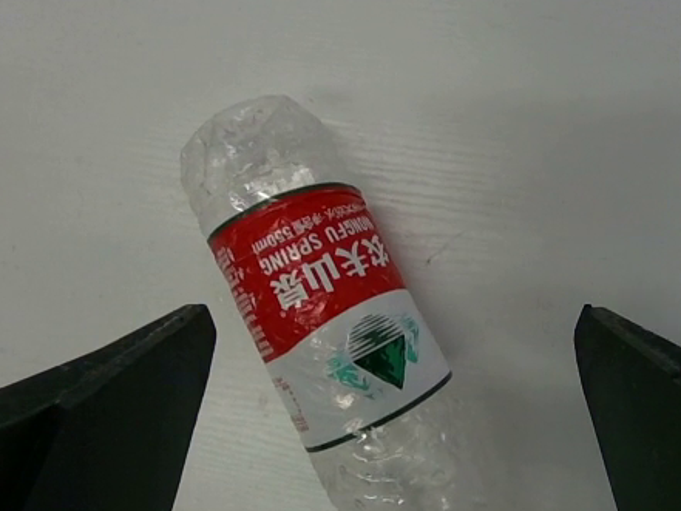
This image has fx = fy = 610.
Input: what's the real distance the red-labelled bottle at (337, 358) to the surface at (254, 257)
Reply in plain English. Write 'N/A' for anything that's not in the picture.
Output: The segment joining the red-labelled bottle at (337, 358) and the surface at (254, 257) has a length of 4.7 cm.
